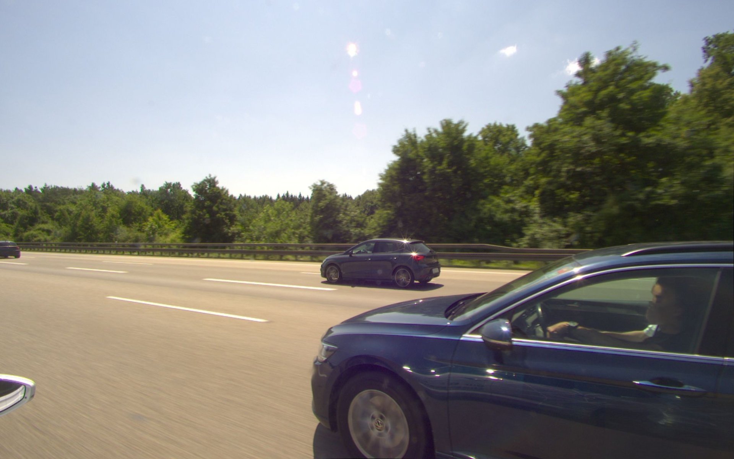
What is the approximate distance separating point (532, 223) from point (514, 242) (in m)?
2.03

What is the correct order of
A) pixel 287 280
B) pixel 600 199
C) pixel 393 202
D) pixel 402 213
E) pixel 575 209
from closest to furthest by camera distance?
pixel 287 280 < pixel 600 199 < pixel 575 209 < pixel 402 213 < pixel 393 202

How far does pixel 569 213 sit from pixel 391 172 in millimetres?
11871

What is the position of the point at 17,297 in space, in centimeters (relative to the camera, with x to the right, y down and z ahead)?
(-918, 153, 984)

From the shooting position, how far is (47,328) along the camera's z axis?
20.8 feet

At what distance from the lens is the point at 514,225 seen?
2262 cm

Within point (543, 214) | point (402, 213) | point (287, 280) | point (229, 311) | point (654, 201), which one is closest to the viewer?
point (229, 311)

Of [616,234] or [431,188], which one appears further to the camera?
[431,188]

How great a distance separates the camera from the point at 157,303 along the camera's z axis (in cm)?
879

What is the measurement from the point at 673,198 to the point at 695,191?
1.30m

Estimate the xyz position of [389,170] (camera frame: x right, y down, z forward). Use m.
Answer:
(1.60, -4.67, 27.39)

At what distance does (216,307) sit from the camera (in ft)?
26.8

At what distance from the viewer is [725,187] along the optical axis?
667 inches

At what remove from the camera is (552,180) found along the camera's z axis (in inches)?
901

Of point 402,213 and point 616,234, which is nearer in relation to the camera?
point 616,234

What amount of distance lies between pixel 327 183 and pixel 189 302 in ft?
79.6

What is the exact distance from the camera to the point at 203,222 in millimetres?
36418

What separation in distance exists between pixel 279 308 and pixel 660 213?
22118mm

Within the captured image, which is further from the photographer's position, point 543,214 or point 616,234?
point 543,214

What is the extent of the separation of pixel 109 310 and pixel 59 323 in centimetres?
120

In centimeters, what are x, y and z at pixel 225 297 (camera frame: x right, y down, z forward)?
(-361, 150, 955)

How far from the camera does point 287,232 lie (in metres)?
32.4

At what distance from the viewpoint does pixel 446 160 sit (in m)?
25.1
